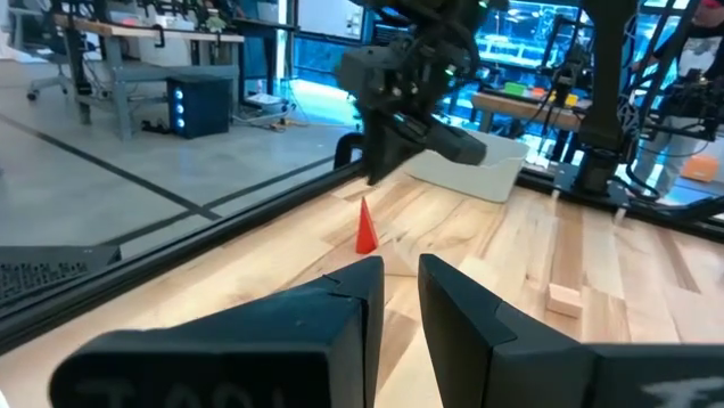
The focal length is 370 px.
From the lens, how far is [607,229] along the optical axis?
0.574 meters

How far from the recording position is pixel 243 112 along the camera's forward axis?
3905 millimetres

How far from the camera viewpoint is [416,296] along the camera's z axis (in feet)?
1.192

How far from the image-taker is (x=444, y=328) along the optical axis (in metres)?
0.078

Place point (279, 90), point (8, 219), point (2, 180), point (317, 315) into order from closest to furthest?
point (317, 315) < point (8, 219) < point (2, 180) < point (279, 90)

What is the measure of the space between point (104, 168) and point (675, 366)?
3011 mm

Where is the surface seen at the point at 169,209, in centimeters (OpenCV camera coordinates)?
(-109.3, 2.9, 209.1)

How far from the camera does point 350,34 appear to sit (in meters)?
4.466

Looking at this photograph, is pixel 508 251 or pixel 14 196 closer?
pixel 508 251

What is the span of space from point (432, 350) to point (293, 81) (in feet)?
16.841

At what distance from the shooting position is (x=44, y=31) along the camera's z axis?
128.47 inches

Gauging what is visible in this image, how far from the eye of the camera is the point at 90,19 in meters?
2.774

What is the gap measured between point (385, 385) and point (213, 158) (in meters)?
2.893

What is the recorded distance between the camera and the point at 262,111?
158.38 inches

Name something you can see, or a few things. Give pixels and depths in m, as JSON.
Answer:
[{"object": "small red wedge", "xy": [364, 228], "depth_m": 0.435}]

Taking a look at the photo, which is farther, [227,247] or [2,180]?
[2,180]

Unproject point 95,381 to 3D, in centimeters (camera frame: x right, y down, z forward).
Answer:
(-2.6, 1.7, 3.6)

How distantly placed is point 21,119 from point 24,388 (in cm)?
395.7
